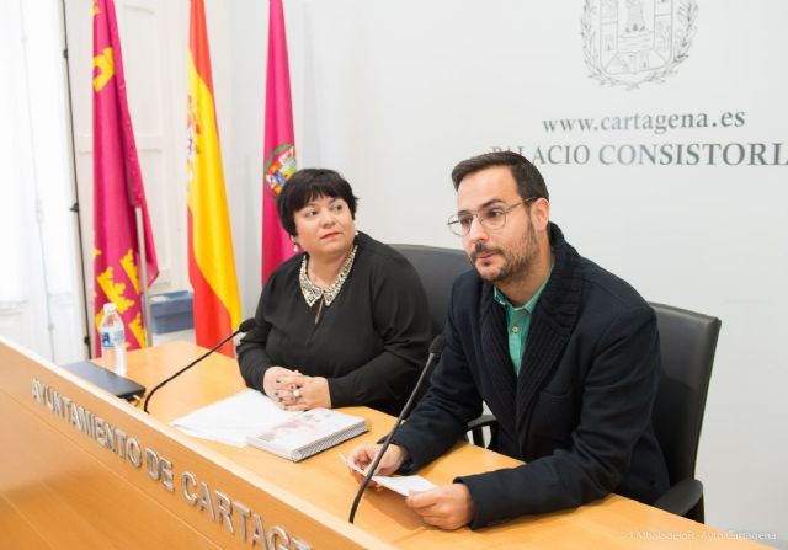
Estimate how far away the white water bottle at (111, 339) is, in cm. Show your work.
Edges: (109, 303), (115, 373)
Actual size ≈ 21.3 cm
Size in pixels = sqrt((115 - 109)^2 + (373 - 303)^2) = 70 px
Focal length ≈ 720 px
Depth = focal length * actual size / size in pixels = 720 * 21.3 / 70 = 219.1 cm
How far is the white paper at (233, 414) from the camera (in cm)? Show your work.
Edges: (172, 423), (293, 412)
Actual size ≈ 29.9 cm
Size in pixels = sqrt((293 - 172)^2 + (423 - 412)^2) = 121 px
Depth = focal length * actual size / size in pixels = 720 * 29.9 / 121 = 177.9 cm
